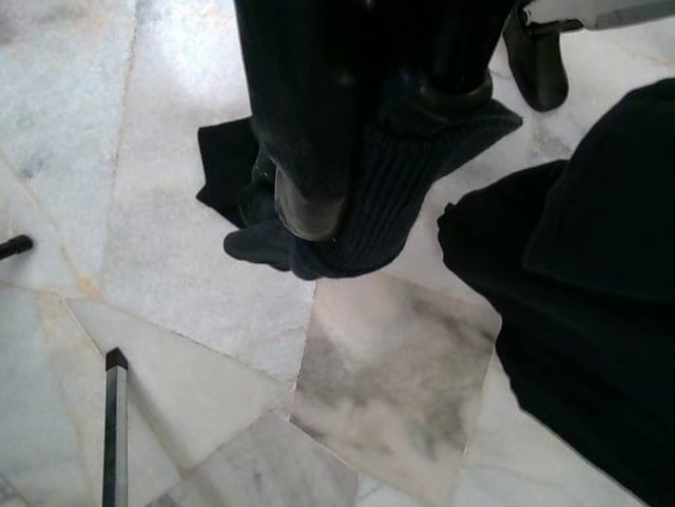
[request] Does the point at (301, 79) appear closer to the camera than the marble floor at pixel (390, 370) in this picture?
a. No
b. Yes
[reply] b.
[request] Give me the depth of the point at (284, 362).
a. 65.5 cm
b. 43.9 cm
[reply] a.
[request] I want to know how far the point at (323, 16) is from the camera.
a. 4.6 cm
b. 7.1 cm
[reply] b.
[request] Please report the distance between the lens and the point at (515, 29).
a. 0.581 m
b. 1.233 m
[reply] a.
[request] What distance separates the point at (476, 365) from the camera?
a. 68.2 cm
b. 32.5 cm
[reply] a.
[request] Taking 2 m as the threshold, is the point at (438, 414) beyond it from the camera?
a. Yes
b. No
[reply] b.
